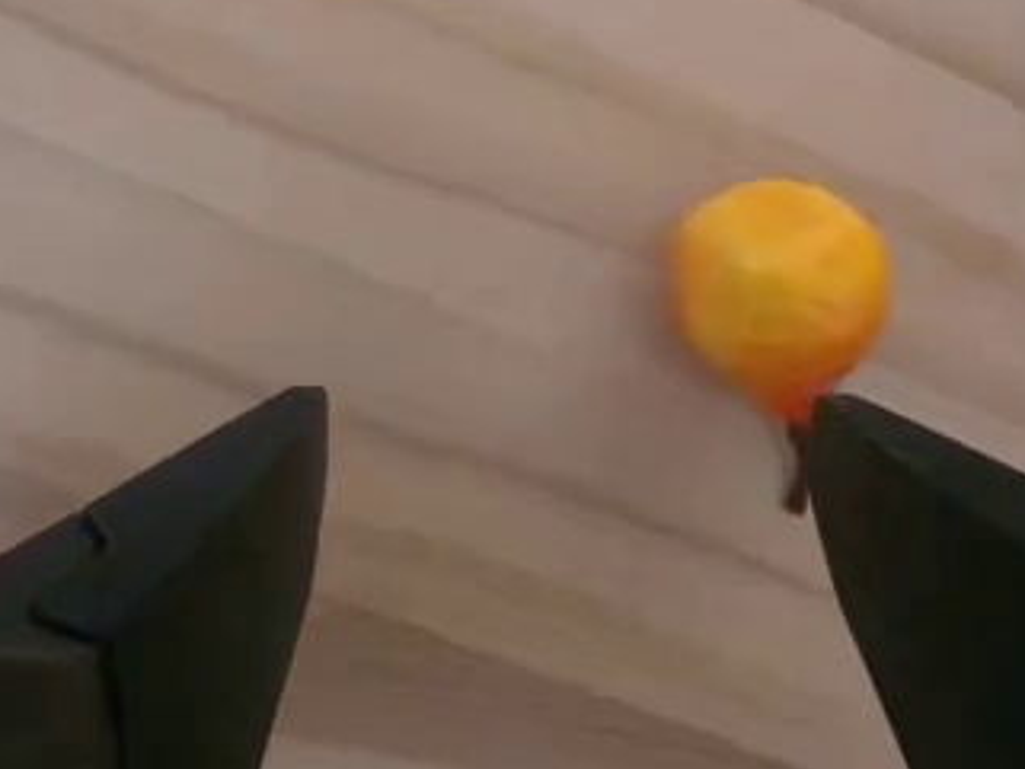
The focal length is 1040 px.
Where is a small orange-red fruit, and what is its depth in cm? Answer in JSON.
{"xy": [780, 295], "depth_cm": 14.2}
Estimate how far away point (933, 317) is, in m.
0.170
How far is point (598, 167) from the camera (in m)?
0.165
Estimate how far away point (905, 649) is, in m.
0.086
